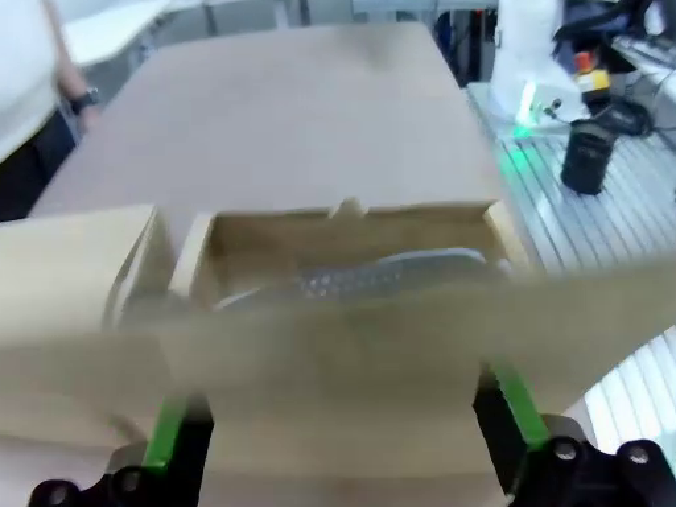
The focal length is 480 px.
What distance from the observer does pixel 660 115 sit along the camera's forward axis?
0.835 meters

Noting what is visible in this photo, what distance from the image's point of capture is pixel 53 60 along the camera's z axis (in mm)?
673

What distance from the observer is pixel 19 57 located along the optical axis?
0.576 m

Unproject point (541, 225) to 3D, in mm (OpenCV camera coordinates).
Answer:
(307, -43, 676)

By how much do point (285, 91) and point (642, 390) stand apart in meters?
0.648

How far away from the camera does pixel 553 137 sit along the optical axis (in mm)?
838

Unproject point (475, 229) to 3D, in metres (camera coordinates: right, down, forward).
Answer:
(0.110, -0.019, 0.369)

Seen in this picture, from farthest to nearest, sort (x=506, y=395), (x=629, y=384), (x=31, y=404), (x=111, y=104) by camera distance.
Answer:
(x=111, y=104) > (x=629, y=384) > (x=31, y=404) > (x=506, y=395)

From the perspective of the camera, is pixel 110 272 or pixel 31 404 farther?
pixel 110 272

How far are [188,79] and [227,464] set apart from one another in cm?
70.5

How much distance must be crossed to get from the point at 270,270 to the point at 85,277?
15.9cm

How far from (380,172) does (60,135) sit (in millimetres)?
590

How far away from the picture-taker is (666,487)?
0.242 feet

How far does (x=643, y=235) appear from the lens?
2.105ft

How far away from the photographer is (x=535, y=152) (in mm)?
809

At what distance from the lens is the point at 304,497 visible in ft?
0.941

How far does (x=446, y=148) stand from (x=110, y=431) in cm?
47.7

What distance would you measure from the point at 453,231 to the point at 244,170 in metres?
0.287

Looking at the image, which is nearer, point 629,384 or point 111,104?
point 629,384

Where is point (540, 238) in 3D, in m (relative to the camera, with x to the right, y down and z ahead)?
(0.295, -0.022, 0.654)

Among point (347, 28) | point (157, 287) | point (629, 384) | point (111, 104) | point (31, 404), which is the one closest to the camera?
point (31, 404)

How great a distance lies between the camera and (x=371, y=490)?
0.288 meters

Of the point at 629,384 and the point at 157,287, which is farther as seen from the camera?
the point at 629,384
